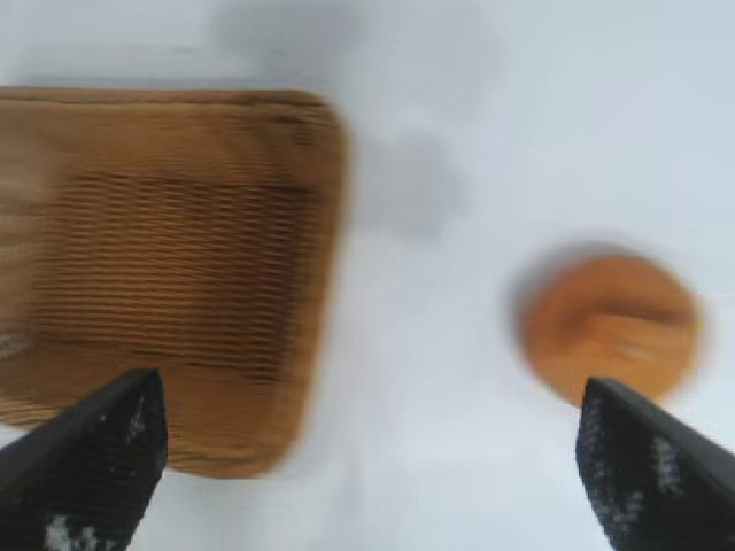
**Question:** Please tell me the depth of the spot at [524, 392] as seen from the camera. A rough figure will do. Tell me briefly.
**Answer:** It's roughly 33 centimetres from the lens.

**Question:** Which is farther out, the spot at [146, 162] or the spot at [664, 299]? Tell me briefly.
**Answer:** That would be the spot at [146, 162].

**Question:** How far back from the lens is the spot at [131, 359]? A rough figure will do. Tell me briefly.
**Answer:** The camera is 38 centimetres from the spot at [131, 359].

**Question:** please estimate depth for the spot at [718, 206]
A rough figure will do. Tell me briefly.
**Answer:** 32 centimetres from the camera.

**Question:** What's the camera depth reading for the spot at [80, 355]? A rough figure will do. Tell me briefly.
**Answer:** About 38 centimetres.

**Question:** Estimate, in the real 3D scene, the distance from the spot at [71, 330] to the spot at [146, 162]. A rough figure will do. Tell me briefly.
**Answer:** It comes to 12 centimetres.

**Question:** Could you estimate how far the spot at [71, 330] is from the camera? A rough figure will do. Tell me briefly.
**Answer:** Somewhere near 39 centimetres.

